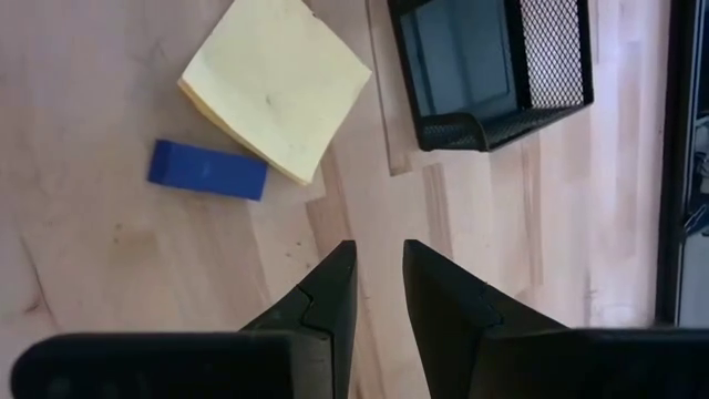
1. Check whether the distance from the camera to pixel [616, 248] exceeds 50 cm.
no
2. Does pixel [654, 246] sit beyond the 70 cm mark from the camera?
no
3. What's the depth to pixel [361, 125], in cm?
20.7 cm
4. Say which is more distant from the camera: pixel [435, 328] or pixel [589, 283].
pixel [589, 283]
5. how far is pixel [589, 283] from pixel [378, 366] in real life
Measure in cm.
25.1 cm
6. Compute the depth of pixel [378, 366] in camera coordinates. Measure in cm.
23.8 cm
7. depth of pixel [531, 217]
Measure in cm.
29.6 cm
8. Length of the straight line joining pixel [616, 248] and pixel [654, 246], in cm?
8.6 cm
